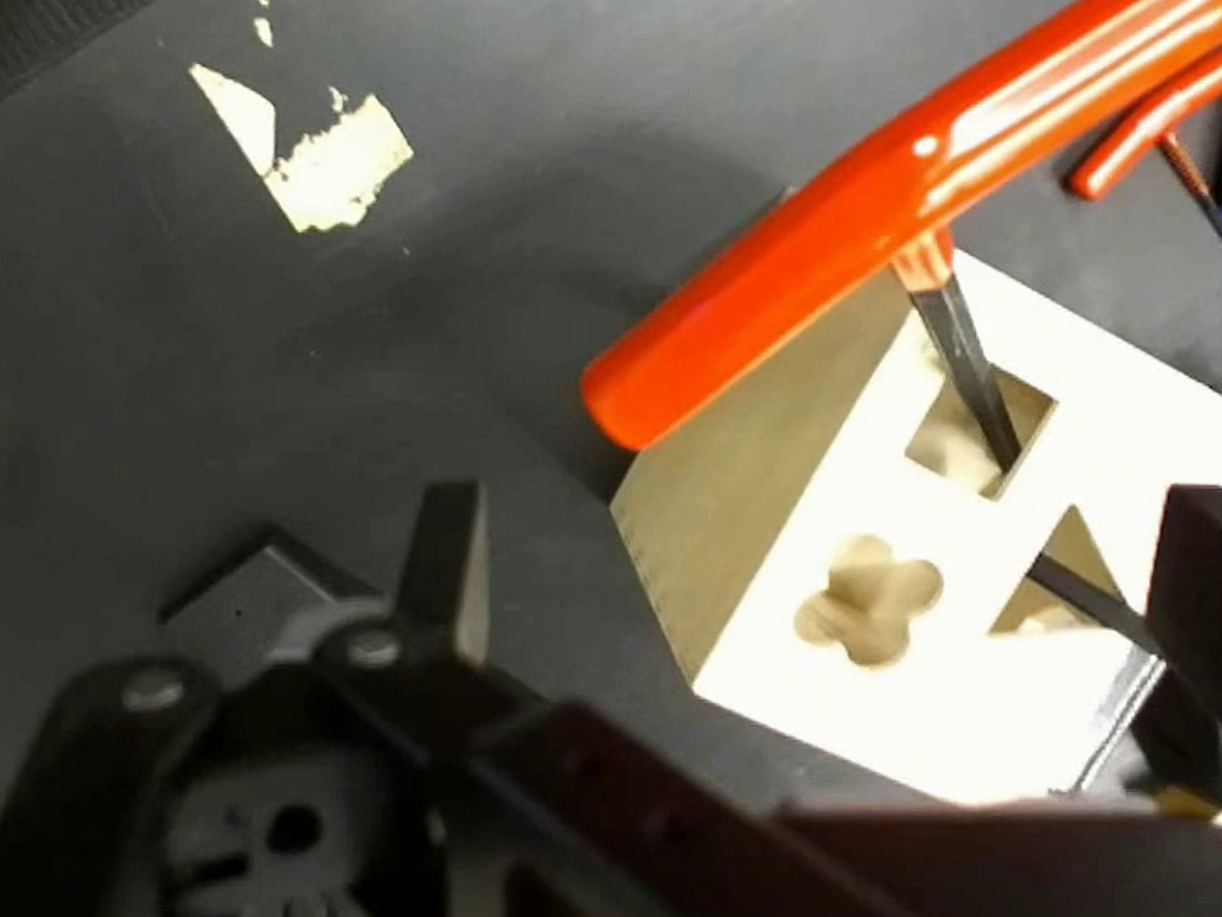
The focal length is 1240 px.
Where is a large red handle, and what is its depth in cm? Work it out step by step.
Pixel: (927, 191)
Edges: (880, 132), (945, 225)
Span in pixels = √((945 - 880)² + (225 - 132)²) = 113 px
Actual span ≈ 1.9 cm
Depth = focal length · actual span / span in pixels = 1240 · 1.9 / 113 = 20.8 cm
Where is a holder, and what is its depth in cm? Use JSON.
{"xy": [927, 737], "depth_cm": 36.4}
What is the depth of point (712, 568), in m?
0.361
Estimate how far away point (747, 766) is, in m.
0.518
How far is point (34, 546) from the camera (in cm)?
44.7
